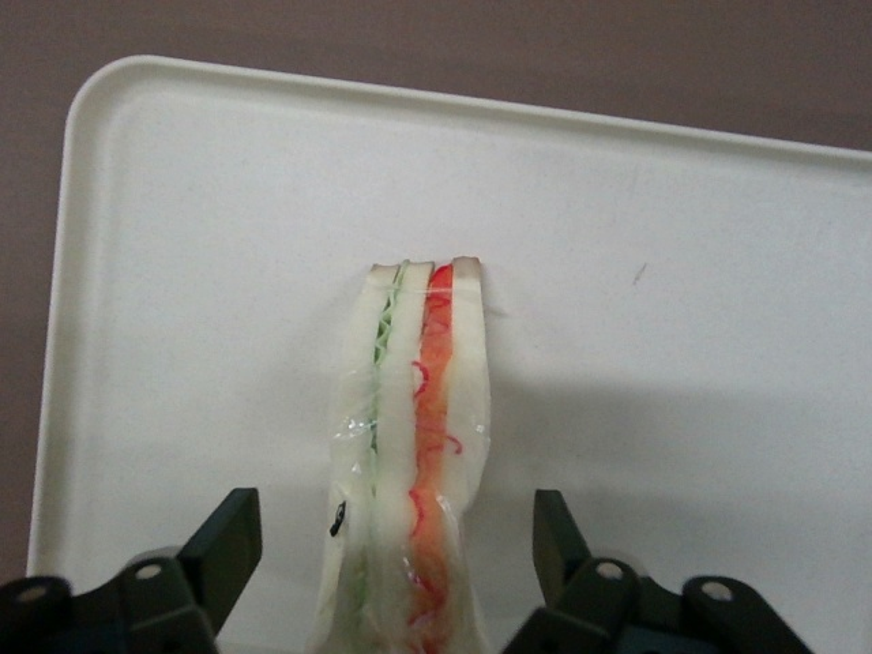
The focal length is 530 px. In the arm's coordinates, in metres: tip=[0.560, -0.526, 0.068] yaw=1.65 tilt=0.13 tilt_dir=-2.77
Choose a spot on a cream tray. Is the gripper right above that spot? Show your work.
Cream tray: at (709, 273)
Going straight down, the gripper lands at: (402, 497)
Gap right in the picture ≈ 0.122 m
Gap up in the picture ≈ 0.075 m
Picture right, in the arm's axes = (cos(yaw), sin(yaw)) = (cos(1.65), sin(1.65)) = (-0.079, 0.997)
Picture up, in the arm's axes = (-sin(yaw), cos(yaw)) = (-0.997, -0.079)
Move = gap right * picture right + gap up * picture up = 0.122 * (-0.079, 0.997) + 0.075 * (-0.997, -0.079) = (-0.084, 0.116) m
Target = tip + move = (0.560, -0.526) + (-0.084, 0.116) = (0.476, -0.410) m
Distance to move = sqrt((-0.084)^2 + 0.116^2) = 0.143 m
Lined up (within 0.02 m)? 0.143 >= 0.02, so no
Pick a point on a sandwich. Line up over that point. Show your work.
Sandwich: at (409, 450)
Going straight down, the gripper lands at: (402, 497)
Gap right in the picture ≈ 0.002 m
Gap up in the picture ≈ 0.014 m
Picture right, in the arm's axes = (cos(yaw), sin(yaw)) = (cos(1.65), sin(1.65)) = (-0.079, 0.997)
Picture up, in the arm's axes = (-sin(yaw), cos(yaw)) = (-0.997, -0.079)
Move = gap right * picture right + gap up * picture up = 0.002 * (-0.079, 0.997) + 0.014 * (-0.997, -0.079) = (-0.014, 0.001) m
Target = tip + move = (0.560, -0.526) + (-0.014, 0.001) = (0.546, -0.525) m
Distance to move = sqrt((-0.014)^2 + 0.001^2) = 0.014 m
Lined up to begin with (within 0.02 m)? 0.014 < 0.02, so yes
